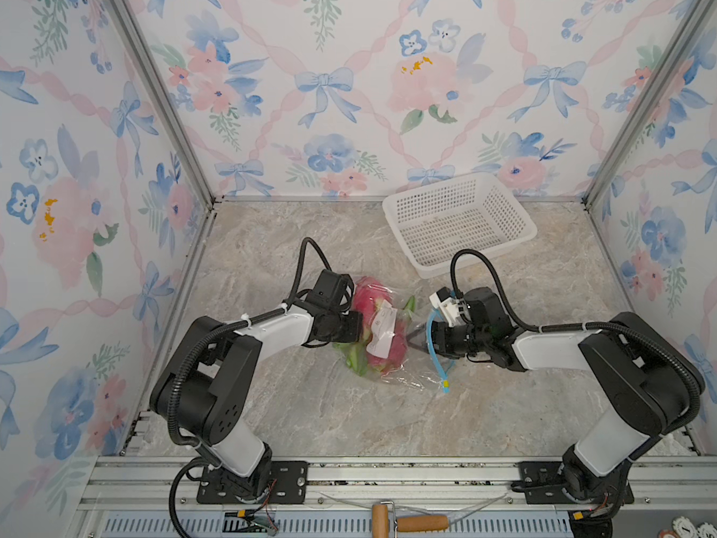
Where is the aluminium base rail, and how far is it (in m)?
(309, 500), 0.744 m
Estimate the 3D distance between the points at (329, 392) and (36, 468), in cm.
49.9
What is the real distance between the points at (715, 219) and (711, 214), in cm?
1.4
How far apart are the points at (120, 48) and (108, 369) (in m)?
0.673
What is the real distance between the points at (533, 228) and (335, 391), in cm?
63.0
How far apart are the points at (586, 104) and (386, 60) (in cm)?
52.3
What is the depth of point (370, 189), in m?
1.232
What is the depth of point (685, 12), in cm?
84.3
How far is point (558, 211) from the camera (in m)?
1.207
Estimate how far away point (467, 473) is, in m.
0.776
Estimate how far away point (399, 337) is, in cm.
83.9
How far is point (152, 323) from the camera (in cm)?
97.7
